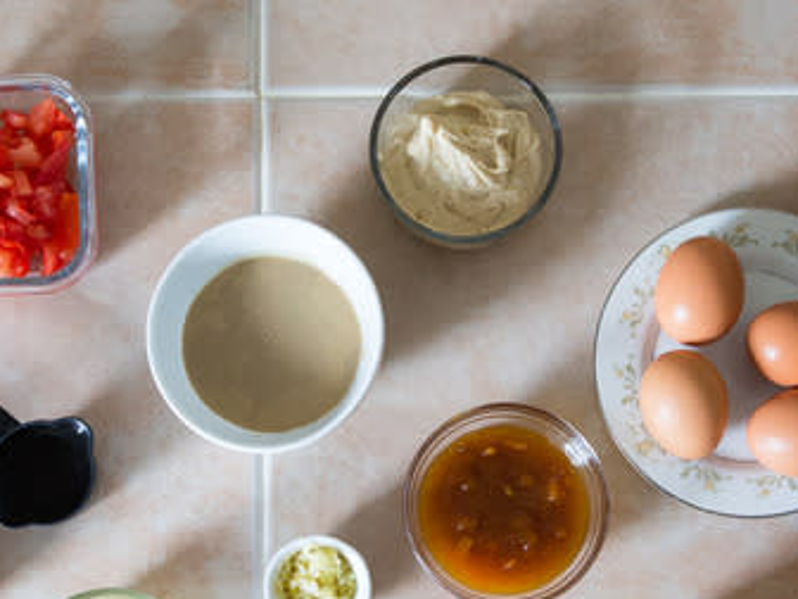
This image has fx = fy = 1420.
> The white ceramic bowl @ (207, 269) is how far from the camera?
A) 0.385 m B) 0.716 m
B)
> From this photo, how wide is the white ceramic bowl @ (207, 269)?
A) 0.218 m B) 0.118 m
B)
